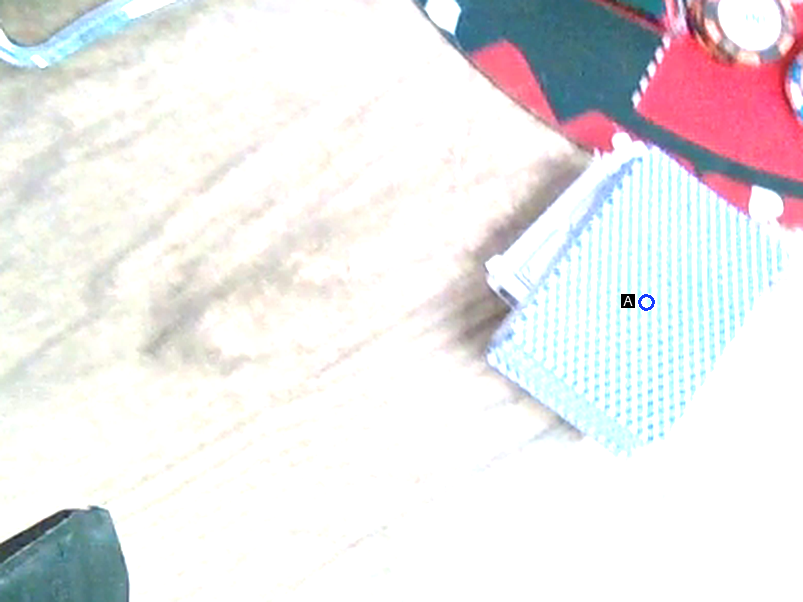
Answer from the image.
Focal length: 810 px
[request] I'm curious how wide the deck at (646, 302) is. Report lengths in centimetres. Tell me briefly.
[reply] roughly 9.0 cm
